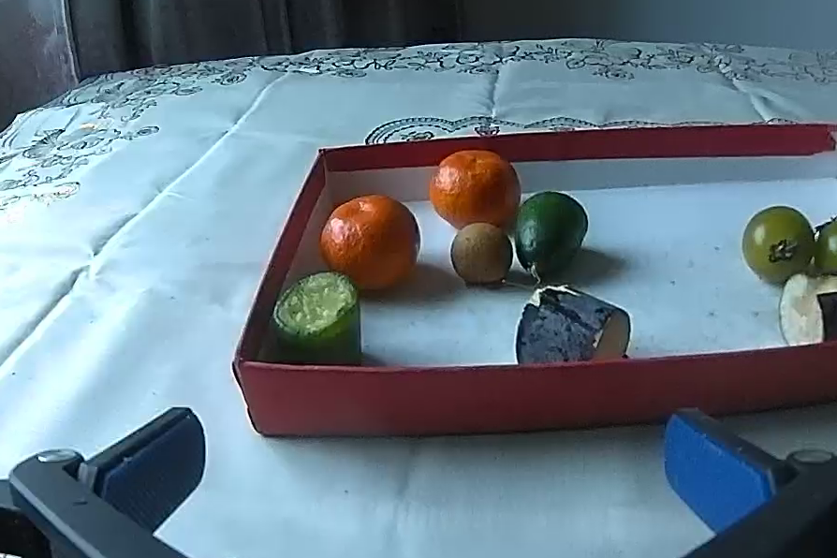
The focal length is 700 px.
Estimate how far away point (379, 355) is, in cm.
27.5
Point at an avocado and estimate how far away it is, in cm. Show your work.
Location: (551, 232)
Endpoints: (533, 275), (562, 192)
Span in pixels = √((562 − 533)² + (275 − 192)²) = 88 px
Actual span ≈ 4.1 cm
Depth = focal length × actual span ÷ span in pixels = 700 × 4.1 ÷ 88 = 32.6 cm
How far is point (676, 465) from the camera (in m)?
0.127
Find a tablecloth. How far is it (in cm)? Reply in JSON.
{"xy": [100, 307], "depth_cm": 31.7}
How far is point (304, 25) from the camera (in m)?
1.042
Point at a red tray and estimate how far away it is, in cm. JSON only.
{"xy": [624, 396], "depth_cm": 22.0}
